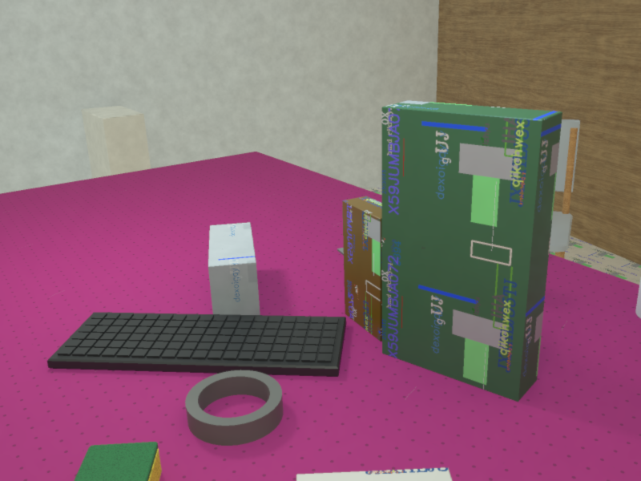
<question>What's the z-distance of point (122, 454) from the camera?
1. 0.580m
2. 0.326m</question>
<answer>1</answer>
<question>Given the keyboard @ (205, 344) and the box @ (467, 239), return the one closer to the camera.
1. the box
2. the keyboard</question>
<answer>1</answer>
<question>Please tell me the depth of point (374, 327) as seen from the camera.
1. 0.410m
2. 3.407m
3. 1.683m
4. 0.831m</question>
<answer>4</answer>
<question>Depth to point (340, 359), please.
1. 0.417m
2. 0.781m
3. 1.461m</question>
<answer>2</answer>
